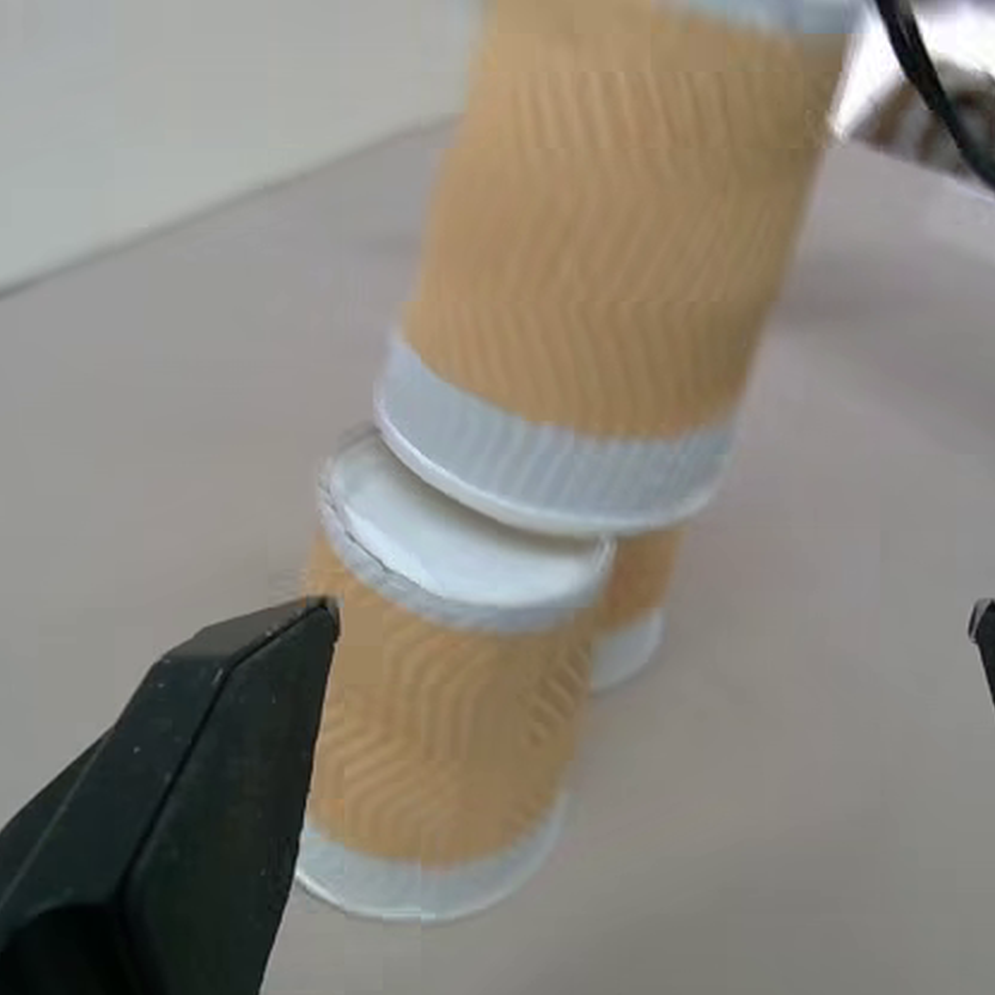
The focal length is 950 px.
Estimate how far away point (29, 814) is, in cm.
6.5
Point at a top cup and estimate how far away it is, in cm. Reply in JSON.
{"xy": [599, 261], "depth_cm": 14.5}
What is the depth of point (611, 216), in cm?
14.1
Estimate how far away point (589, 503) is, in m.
0.17
